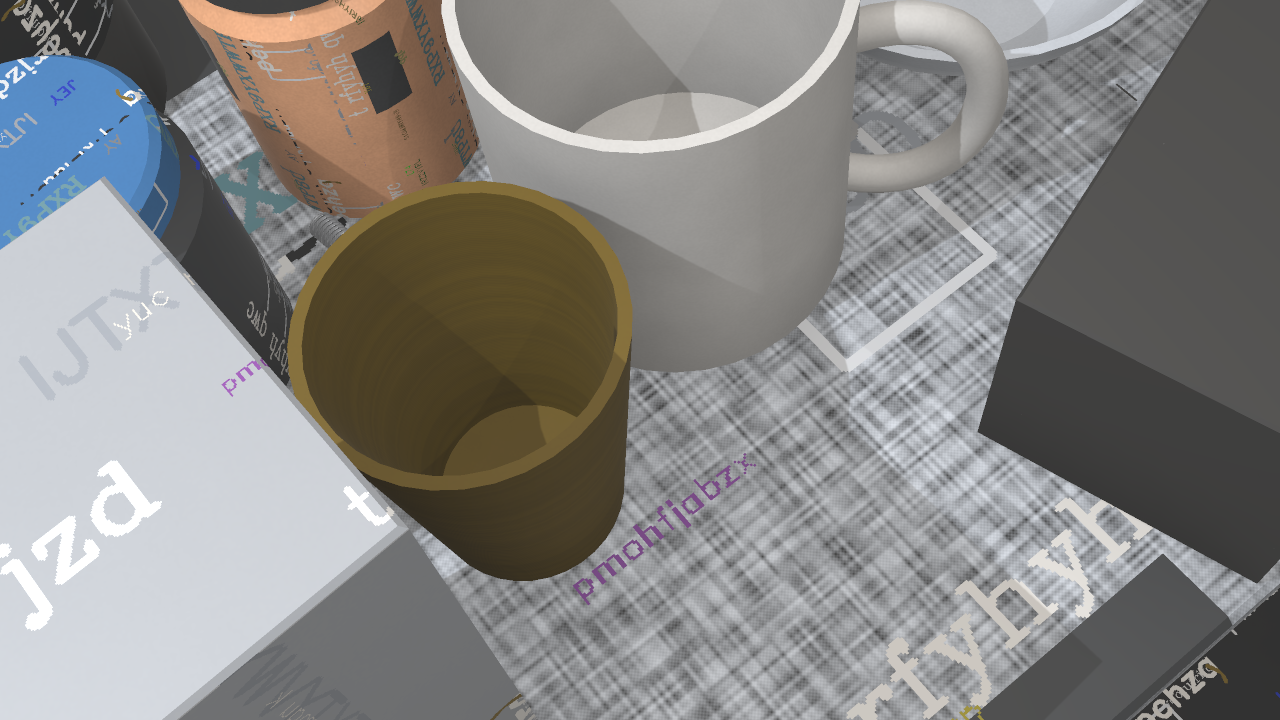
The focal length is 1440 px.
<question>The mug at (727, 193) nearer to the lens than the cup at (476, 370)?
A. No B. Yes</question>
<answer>B. Yes</answer>
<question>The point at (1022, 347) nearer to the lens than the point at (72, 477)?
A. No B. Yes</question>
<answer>A. No</answer>
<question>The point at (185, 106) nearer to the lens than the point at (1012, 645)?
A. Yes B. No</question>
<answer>B. No</answer>
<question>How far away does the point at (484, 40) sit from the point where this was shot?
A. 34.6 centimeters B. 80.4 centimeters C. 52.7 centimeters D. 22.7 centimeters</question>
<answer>A. 34.6 centimeters</answer>
